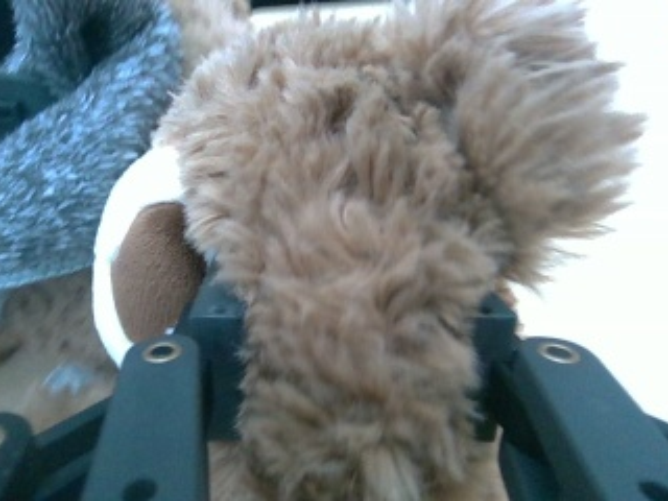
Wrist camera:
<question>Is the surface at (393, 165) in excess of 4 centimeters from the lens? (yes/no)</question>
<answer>Yes.</answer>
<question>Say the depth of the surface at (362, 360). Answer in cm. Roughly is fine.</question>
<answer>Close to 7 centimeters.</answer>
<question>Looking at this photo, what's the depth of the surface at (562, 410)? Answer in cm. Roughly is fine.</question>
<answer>Depth: 6 centimeters.</answer>
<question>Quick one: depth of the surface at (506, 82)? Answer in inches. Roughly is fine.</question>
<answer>Around 3 inches.</answer>
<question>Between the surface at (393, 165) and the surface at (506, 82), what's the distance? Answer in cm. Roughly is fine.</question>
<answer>Roughly 2 centimeters in a straight line.</answer>
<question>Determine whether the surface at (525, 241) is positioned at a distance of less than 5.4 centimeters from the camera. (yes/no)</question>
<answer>No.</answer>
